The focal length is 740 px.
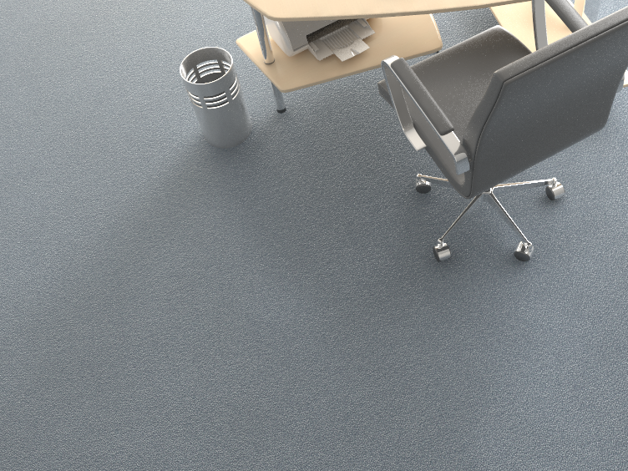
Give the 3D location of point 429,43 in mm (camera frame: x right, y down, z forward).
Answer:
(451, -748, 2866)

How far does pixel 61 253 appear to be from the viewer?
289 centimetres

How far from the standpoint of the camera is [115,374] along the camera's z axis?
2.56 m

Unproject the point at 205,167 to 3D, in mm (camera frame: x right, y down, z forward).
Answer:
(-446, -279, 3041)

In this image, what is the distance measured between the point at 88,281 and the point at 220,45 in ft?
4.32

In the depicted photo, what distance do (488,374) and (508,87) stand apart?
1055 mm

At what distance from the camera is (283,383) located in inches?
96.7

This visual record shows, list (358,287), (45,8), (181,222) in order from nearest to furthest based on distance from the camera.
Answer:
(358,287)
(181,222)
(45,8)

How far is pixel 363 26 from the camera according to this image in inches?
115

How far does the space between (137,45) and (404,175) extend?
1527mm

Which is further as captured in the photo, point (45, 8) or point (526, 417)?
point (45, 8)

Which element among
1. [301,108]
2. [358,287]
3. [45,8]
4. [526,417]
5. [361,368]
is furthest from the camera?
[45,8]

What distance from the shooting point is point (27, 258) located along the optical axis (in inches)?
114

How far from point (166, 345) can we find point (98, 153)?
102 centimetres

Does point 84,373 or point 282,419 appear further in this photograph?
point 84,373

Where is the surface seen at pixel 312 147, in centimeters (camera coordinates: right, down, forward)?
(0, -36, 302)

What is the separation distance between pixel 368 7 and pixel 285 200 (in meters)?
0.85

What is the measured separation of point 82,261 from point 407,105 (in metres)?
1.39

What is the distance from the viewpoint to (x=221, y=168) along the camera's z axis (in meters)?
3.03

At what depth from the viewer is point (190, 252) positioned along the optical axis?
2.81 meters

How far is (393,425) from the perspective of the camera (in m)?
2.32

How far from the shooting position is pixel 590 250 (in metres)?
2.57

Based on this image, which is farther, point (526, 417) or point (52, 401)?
point (52, 401)
